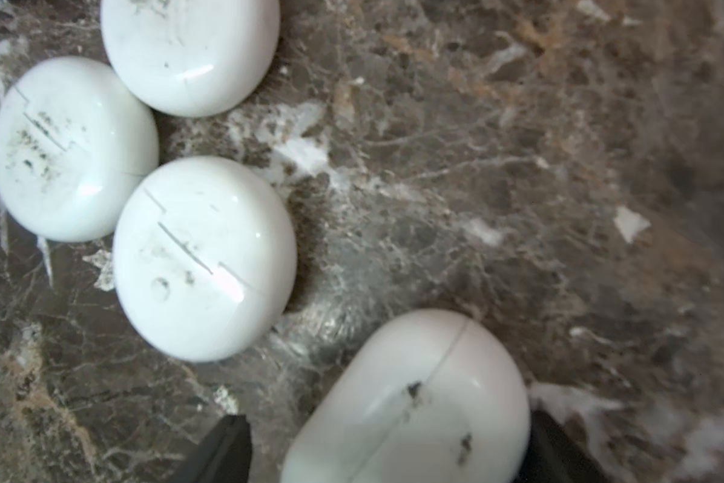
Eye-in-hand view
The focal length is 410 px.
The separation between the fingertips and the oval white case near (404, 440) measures 16 mm.
